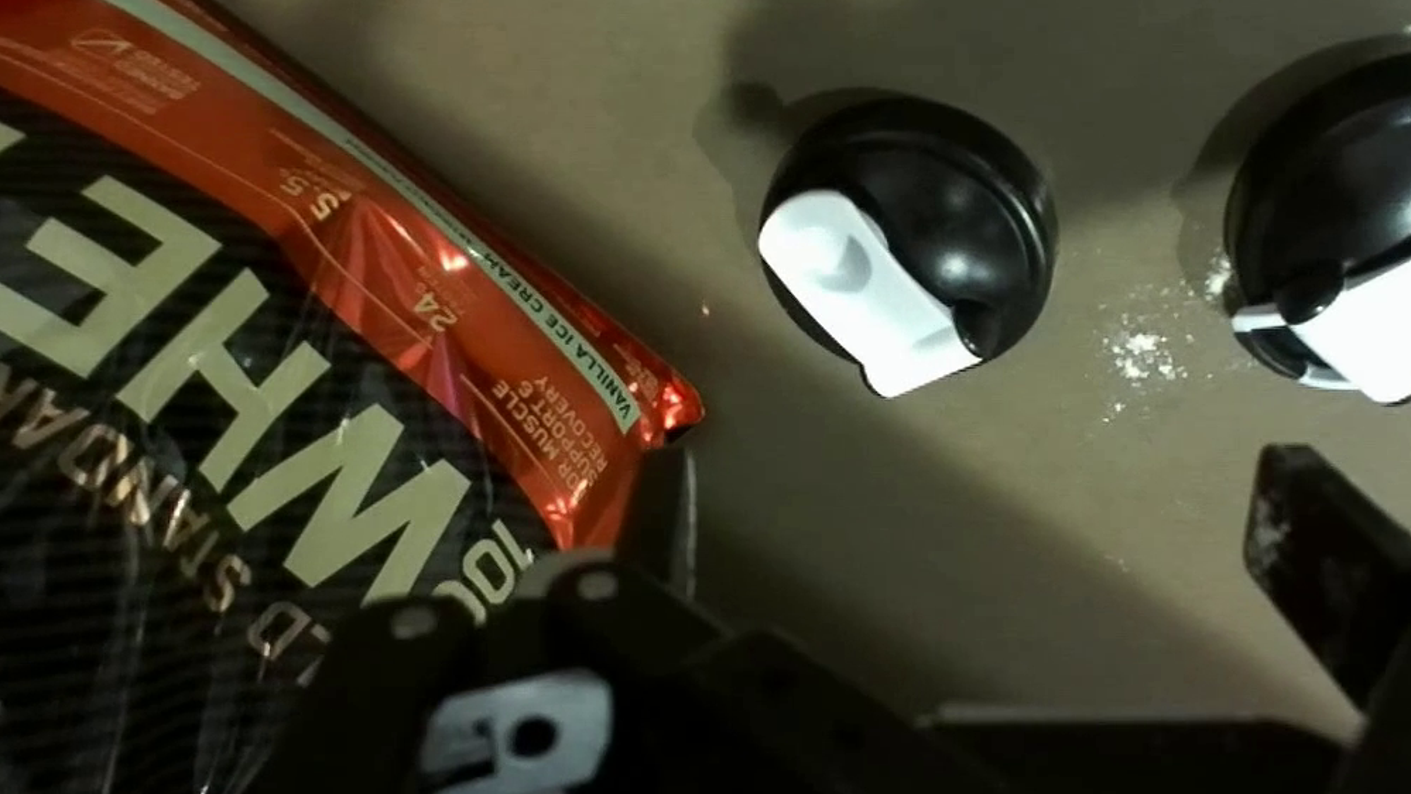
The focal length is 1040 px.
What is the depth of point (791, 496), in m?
0.448
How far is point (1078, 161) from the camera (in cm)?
30.9
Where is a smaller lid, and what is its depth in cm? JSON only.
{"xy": [959, 177], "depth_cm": 30.1}
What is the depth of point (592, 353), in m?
0.387
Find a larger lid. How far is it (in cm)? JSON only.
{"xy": [1391, 150], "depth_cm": 25.8}
